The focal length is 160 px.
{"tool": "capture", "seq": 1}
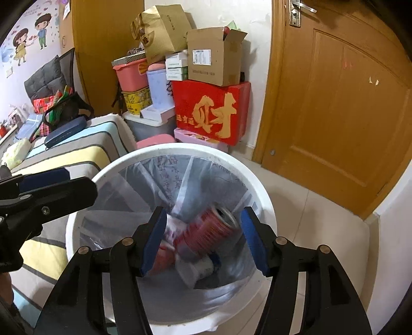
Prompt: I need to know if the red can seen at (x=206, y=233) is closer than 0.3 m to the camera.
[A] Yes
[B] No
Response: A

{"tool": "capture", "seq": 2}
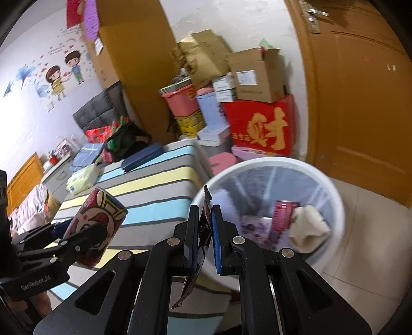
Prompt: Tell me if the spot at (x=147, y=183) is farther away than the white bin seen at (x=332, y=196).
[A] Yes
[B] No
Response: A

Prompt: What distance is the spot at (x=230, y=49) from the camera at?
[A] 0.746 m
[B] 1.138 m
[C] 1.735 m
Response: A

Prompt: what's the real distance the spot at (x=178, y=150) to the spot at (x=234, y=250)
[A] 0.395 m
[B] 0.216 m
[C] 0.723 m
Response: A

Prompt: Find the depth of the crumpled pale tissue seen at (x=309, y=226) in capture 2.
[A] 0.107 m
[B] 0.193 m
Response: B

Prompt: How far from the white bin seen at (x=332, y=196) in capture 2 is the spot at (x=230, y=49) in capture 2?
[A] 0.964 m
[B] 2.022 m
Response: A

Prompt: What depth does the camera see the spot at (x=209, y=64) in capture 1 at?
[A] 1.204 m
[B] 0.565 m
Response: B

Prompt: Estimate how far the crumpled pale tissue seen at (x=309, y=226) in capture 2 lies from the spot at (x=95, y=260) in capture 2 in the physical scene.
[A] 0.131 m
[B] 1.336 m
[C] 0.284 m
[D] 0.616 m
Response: C

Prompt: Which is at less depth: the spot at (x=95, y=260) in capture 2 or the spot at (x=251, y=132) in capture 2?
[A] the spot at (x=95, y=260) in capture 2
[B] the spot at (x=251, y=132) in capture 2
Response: A

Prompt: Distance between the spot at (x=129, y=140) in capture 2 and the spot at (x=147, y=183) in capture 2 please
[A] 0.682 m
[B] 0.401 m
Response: A

